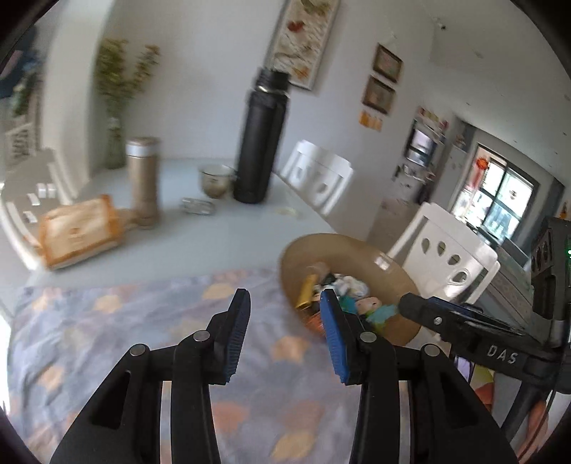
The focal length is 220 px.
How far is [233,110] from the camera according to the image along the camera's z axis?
81.9cm

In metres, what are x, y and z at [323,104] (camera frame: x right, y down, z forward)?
(0.213, -0.701, 0.981)

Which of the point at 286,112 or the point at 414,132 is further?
the point at 414,132

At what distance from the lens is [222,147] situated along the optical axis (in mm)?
910

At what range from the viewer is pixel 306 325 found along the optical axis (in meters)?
0.27

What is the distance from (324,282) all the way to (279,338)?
0.14 metres

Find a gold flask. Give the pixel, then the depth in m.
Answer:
[143, 178], 0.368 m

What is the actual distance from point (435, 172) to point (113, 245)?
17.751ft

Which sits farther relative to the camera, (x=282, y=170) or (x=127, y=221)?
(x=282, y=170)

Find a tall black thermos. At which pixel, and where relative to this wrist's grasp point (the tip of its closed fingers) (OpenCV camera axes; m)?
[261, 143], offset (-0.055, -0.279, 0.394)

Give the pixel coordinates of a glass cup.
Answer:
[214, 180]

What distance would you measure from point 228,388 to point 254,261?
0.828 feet

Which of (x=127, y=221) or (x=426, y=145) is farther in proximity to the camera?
(x=426, y=145)

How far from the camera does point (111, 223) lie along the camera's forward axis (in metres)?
0.32

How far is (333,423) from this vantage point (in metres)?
0.20

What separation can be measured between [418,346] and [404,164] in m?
4.05

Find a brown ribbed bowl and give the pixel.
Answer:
(357,246)

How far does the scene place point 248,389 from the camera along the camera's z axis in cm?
22.4

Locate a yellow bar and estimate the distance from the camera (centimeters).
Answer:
(307,293), 35.1 centimeters

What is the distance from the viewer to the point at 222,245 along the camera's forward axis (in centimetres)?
44.8

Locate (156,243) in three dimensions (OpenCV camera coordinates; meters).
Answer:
(-0.259, 0.010, 0.398)

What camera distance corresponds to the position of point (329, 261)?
441 millimetres

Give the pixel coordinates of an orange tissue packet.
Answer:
[79,228]
